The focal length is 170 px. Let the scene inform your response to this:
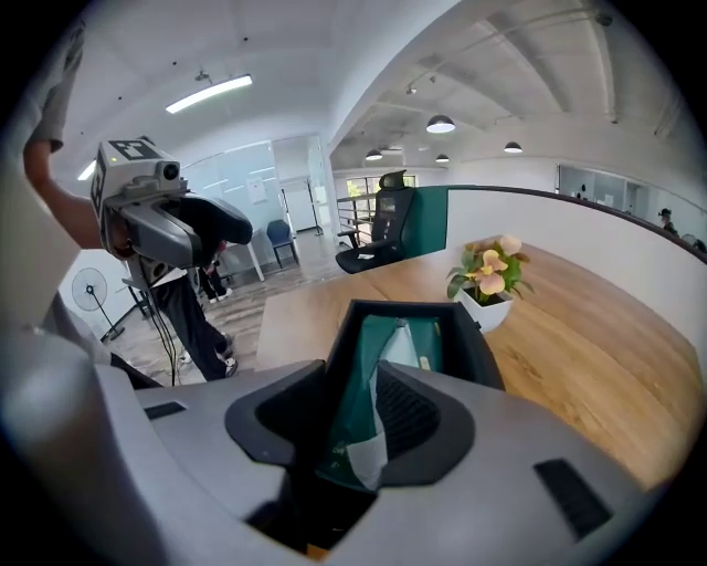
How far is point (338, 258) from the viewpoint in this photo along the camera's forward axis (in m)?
1.589

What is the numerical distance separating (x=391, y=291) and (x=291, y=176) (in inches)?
186.62

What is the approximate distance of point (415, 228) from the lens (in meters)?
1.318

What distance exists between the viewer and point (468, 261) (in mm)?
215

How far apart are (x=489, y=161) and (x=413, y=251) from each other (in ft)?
19.373

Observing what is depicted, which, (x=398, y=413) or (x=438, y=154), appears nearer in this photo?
(x=398, y=413)

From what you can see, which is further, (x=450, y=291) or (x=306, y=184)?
(x=306, y=184)

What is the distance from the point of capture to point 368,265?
1.350 meters

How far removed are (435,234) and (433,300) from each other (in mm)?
967

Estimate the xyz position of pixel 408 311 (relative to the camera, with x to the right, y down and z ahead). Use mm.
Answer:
(61, 35, 183)

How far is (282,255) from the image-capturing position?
3.224 m

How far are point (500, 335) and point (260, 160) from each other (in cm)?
385.1

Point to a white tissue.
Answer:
[368,451]

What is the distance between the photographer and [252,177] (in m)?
2.576

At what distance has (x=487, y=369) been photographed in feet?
0.329

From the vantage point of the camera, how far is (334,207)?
3317 millimetres

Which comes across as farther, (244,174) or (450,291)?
(244,174)

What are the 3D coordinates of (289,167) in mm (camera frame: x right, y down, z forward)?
(-1664, -2899, 3668)
